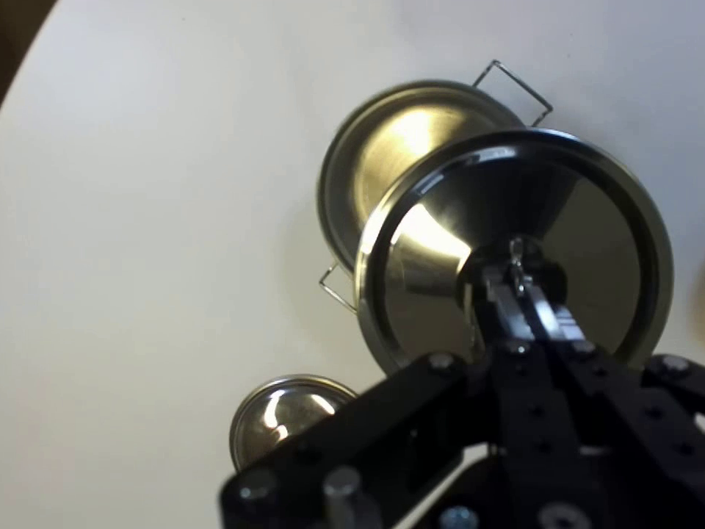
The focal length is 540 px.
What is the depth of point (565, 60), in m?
0.24
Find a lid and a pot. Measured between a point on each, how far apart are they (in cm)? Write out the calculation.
Lid: at (600, 258), depth ≈ 18.2 cm
Pot: at (385, 147), depth ≈ 22.5 cm
Difference across the image ≈ 8.8 cm
Depth difference = 22.5 - 18.2 = 4.3 cm
Total distance = √(difference across the image² + depth difference²) = √(8.8² + 4.3²) = 9.8 cm
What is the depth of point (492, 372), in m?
0.12
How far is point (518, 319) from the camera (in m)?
0.15
